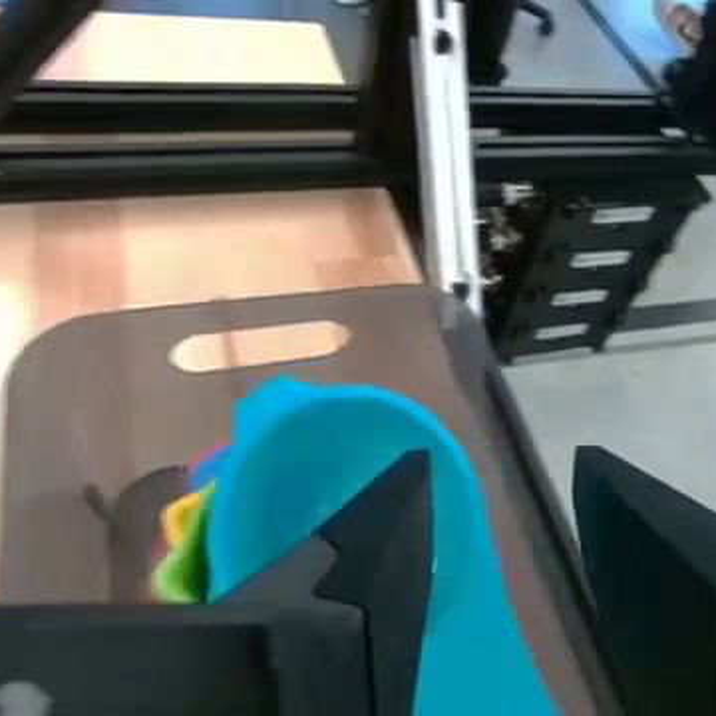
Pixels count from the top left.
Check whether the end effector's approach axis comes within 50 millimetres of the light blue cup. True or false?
False
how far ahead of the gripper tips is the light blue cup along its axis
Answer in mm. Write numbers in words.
Thirty-three millimetres
